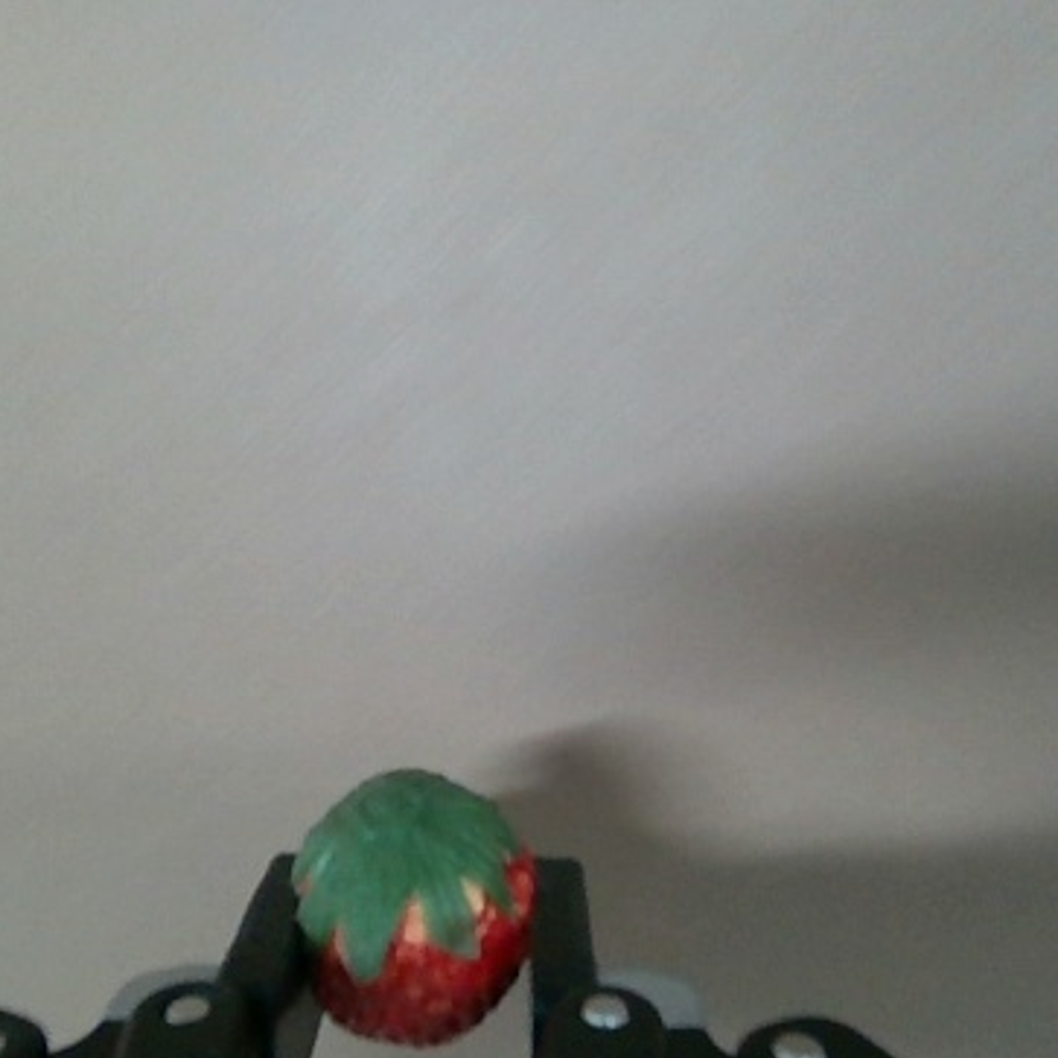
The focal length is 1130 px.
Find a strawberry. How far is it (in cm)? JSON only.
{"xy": [418, 881], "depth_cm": 13.3}
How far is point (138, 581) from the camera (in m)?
0.205
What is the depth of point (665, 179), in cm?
17.4
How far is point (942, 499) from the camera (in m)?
0.167
